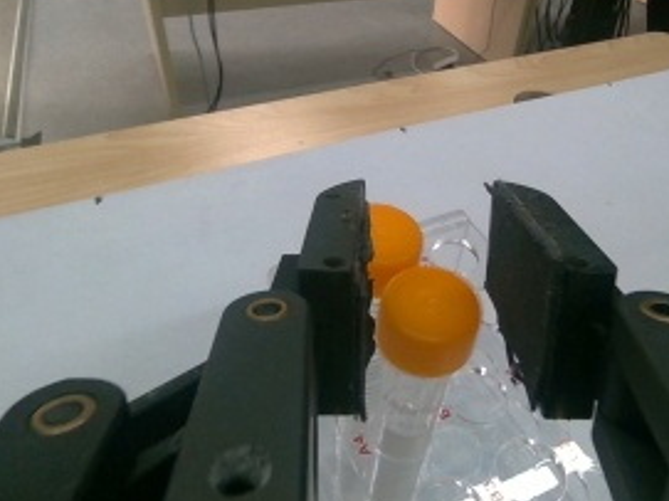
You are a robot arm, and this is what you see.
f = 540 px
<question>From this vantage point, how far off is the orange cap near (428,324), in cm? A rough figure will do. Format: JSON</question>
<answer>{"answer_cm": 9}</answer>
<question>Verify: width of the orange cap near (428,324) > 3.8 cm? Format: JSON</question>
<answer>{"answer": false}</answer>
